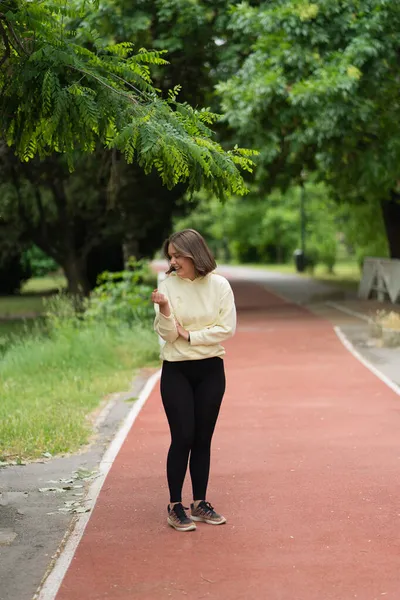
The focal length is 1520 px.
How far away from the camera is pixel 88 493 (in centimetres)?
1122

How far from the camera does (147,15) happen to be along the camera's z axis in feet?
102

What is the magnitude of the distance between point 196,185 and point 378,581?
2974 millimetres

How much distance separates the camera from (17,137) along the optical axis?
10427 millimetres

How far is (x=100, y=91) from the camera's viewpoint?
31.6 ft

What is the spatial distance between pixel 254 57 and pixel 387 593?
2220 centimetres

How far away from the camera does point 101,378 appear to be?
1989 centimetres

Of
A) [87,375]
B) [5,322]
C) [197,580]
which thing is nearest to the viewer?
[197,580]

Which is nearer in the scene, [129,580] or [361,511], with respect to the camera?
[129,580]

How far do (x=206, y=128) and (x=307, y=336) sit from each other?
18583 mm

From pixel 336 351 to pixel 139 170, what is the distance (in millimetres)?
15061

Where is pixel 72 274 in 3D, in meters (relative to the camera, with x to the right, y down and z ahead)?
(-3.66, -0.73, 43.56)

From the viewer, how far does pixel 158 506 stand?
34.6 ft

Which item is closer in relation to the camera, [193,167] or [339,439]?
[193,167]

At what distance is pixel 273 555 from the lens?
878cm

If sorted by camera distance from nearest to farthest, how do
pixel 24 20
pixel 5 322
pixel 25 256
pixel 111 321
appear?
pixel 24 20
pixel 111 321
pixel 5 322
pixel 25 256

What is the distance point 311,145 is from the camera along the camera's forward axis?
34.4m

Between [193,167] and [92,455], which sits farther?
[92,455]

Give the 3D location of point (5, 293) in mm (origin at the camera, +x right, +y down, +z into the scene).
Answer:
(-8523, -285, 66559)

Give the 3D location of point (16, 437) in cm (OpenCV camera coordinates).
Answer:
(-169, 127, 1398)

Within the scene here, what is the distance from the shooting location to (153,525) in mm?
9831

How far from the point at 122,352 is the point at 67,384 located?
4316 mm

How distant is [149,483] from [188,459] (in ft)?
4.18
